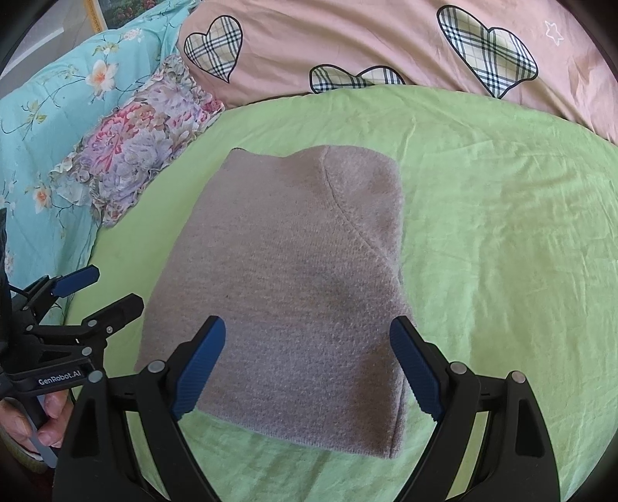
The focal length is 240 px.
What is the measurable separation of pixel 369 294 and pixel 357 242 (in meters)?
0.04

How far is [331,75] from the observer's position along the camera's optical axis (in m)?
0.38

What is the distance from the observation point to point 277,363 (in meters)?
0.14

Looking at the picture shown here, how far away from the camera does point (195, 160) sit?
425 mm

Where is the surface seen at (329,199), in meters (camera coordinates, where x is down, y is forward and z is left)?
(-0.047, 0.201, -0.020)

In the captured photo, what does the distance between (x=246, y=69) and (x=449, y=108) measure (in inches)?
16.95

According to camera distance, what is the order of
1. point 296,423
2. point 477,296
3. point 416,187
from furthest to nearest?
1. point 416,187
2. point 477,296
3. point 296,423

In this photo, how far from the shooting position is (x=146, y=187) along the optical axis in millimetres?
450

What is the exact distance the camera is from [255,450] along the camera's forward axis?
0.434ft

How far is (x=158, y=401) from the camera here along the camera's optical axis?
0.05 m

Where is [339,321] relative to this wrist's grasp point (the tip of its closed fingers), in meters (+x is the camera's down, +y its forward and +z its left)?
(0.005, 0.014, -0.020)

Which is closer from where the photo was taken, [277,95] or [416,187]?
[416,187]

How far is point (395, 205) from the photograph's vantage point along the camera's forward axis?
17.8 centimetres

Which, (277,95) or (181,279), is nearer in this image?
(181,279)

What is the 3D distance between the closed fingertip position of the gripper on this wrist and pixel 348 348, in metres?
0.03

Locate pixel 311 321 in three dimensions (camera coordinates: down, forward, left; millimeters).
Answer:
(43, 147, -3)

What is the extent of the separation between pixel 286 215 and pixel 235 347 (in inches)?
4.29

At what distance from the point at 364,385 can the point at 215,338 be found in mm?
91

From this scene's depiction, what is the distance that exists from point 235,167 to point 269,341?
0.786 feet

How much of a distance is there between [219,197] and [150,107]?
1.411 ft

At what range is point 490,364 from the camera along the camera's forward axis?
0.13 metres

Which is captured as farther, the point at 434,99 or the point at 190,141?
the point at 190,141

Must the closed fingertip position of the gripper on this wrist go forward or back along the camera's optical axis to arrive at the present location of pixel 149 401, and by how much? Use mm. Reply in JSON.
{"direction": "back", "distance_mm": 82}

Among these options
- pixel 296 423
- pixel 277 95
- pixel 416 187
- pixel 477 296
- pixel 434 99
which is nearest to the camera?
pixel 296 423

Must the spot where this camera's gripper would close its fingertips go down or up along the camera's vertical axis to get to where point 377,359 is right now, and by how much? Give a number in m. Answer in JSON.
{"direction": "down", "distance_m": 0.026}

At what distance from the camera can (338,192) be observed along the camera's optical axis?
0.668ft

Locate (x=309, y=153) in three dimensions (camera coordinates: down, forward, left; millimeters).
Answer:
(-114, 253, -3)
